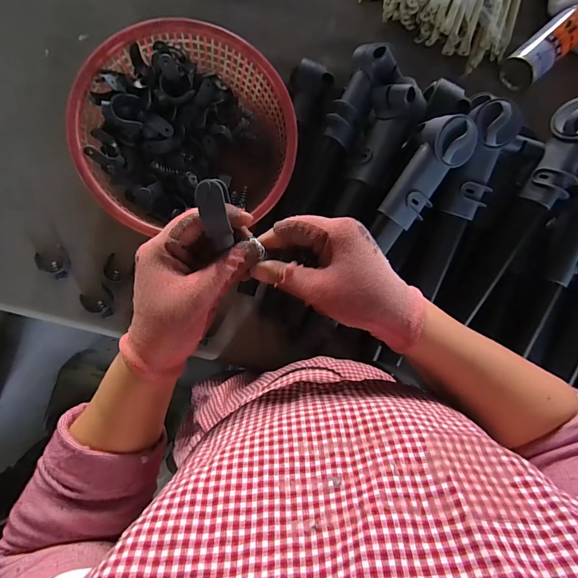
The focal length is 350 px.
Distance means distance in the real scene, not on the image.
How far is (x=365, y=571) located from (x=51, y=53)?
74.5cm

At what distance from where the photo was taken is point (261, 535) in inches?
7.41

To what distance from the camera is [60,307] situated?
53.8cm

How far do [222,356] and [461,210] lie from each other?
0.437m

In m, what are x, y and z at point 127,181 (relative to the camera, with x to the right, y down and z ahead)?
(-0.237, -0.157, 0.510)

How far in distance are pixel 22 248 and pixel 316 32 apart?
1.945ft

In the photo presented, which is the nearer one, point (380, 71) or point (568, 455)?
point (568, 455)

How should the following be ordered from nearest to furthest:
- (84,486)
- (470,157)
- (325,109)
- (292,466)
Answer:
1. (292,466)
2. (84,486)
3. (470,157)
4. (325,109)

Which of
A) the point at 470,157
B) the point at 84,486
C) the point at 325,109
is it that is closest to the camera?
the point at 84,486

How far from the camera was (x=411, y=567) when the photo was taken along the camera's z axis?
0.168 meters

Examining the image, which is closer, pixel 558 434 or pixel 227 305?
pixel 558 434

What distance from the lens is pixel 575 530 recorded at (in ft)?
0.569

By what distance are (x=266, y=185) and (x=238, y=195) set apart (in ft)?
0.166

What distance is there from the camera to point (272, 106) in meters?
0.530

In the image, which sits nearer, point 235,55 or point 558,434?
point 558,434

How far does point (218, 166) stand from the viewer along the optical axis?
1.823 feet

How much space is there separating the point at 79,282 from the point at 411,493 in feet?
1.770

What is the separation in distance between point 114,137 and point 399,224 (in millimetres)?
419

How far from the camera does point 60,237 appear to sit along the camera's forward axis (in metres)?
0.531

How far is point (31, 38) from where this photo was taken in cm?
53.8

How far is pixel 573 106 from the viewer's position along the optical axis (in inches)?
19.90

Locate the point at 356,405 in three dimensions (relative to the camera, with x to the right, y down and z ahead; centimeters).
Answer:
(4.9, 8.3, 25.6)

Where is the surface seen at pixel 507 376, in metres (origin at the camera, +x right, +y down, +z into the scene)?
(0.174, 0.069, 0.283)
